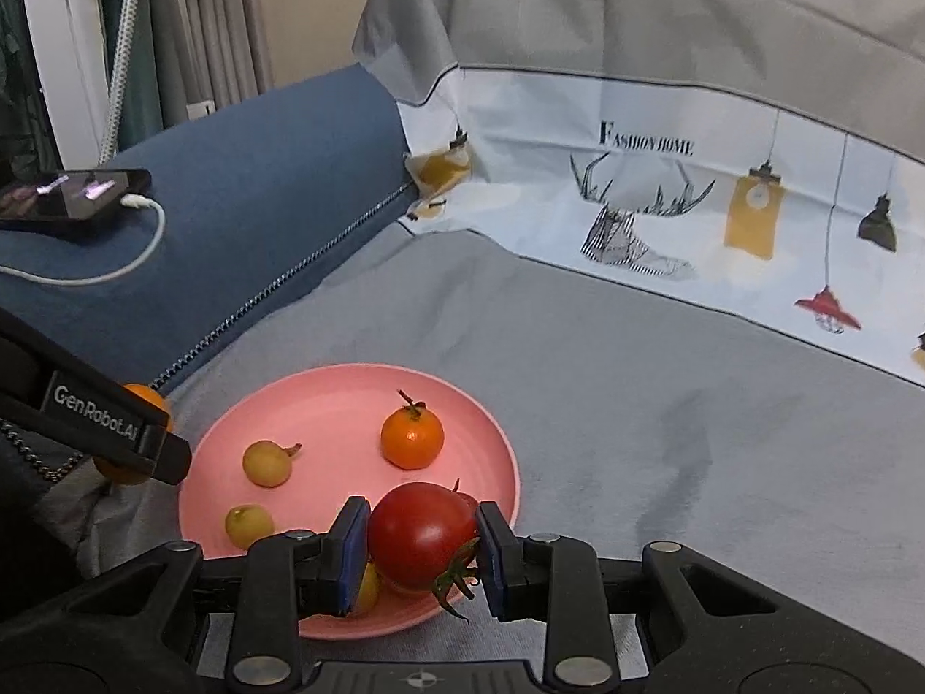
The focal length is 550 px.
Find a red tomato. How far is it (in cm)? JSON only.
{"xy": [419, 526], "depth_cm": 12.8}
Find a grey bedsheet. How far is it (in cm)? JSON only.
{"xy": [650, 417], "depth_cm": 36.6}
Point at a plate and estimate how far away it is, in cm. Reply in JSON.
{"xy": [334, 410], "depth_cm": 36.9}
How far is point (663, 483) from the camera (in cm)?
32.0
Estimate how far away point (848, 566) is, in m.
0.250
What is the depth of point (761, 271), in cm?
49.1
